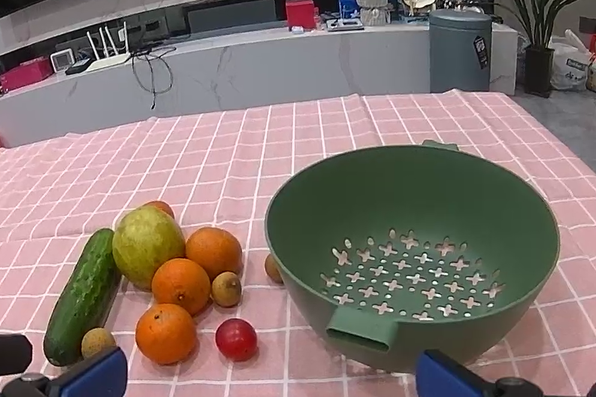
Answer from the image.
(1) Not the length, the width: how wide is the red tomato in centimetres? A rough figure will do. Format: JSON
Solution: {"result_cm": 3}
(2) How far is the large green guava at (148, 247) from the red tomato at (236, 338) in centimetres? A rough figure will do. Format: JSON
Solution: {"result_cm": 10}
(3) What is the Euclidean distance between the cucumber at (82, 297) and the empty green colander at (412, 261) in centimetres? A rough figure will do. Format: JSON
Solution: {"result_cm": 25}
